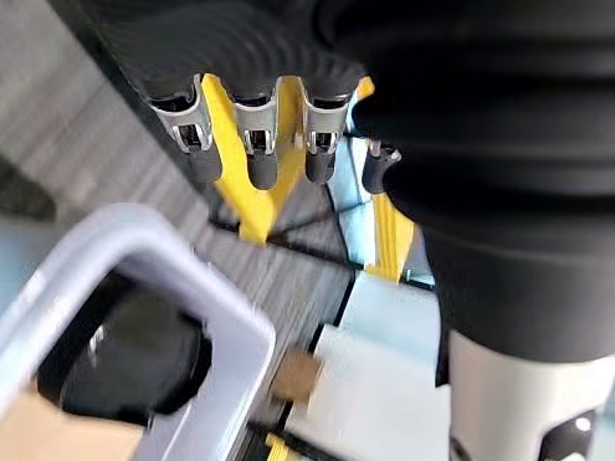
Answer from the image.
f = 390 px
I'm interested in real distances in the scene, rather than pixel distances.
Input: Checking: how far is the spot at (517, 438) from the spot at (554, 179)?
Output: Approximately 0.053m.
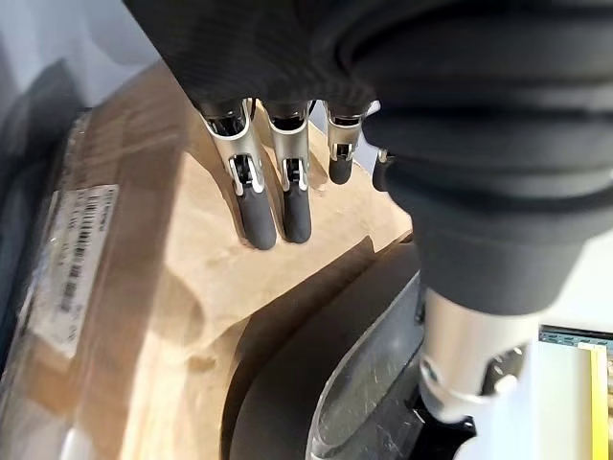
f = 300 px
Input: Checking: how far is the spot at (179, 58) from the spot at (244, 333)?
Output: Approximately 0.102m.
